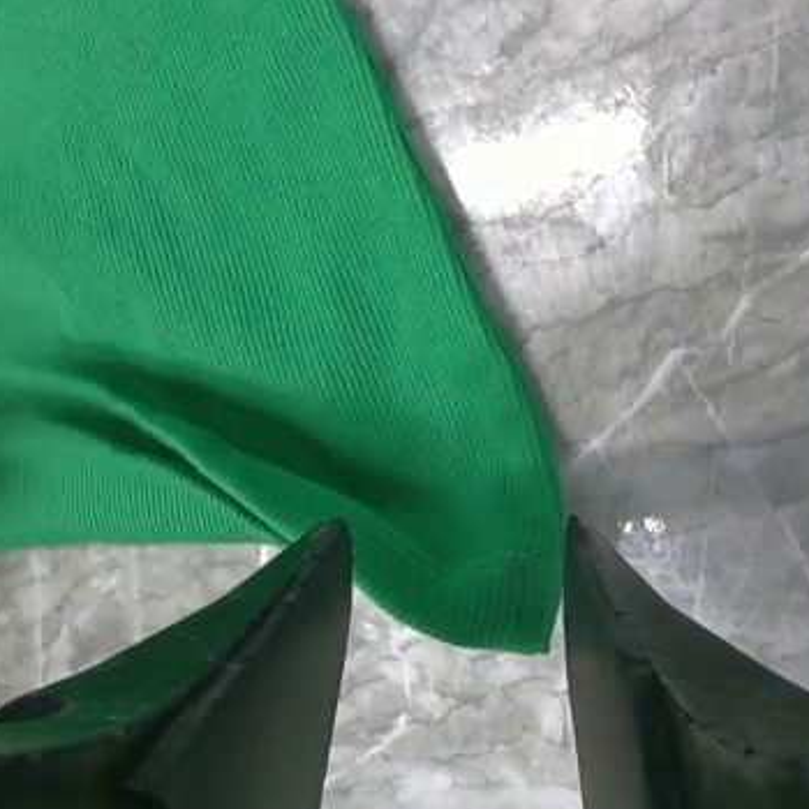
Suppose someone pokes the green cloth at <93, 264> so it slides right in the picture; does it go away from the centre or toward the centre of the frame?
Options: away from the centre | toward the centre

toward the centre

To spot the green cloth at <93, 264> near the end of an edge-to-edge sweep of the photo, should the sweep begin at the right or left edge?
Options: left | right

right

